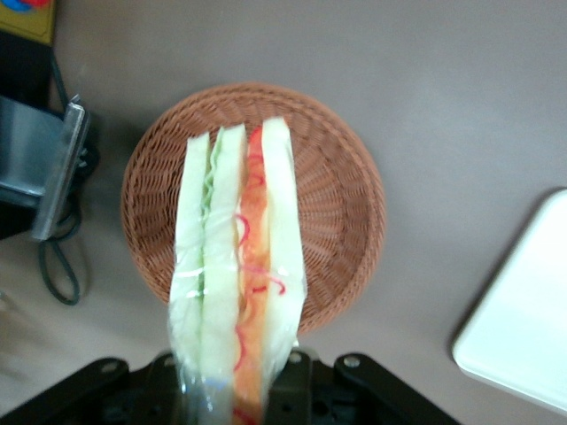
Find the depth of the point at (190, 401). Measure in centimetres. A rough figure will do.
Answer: around 11 centimetres
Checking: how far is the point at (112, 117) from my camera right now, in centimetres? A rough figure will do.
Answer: around 41 centimetres
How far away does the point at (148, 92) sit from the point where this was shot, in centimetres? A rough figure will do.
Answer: around 40 centimetres
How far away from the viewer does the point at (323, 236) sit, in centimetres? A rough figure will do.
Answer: around 42 centimetres
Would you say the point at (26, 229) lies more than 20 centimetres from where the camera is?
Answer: yes
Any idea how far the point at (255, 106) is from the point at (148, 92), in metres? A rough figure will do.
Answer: around 0.14 metres
